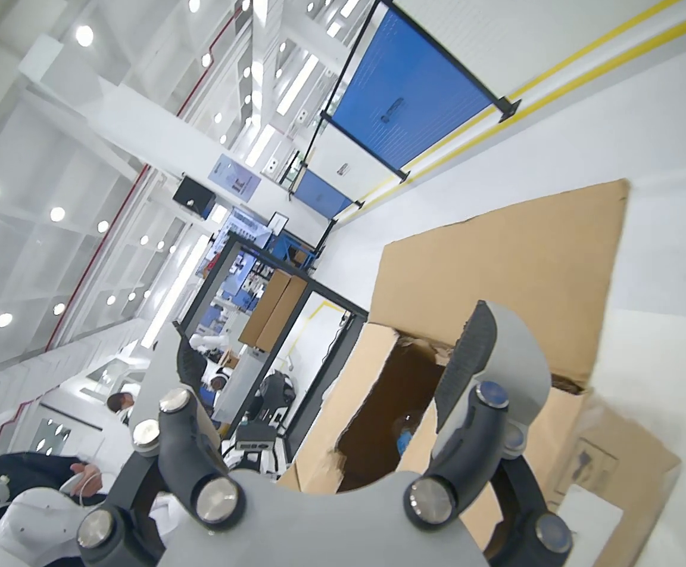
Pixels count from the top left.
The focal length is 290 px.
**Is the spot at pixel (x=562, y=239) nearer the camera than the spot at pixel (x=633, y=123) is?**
yes

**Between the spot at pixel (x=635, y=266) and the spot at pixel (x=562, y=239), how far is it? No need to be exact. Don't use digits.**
one thousand millimetres

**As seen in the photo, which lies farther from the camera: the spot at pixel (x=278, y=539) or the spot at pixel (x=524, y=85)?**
the spot at pixel (x=524, y=85)

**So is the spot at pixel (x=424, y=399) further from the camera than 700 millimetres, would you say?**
no

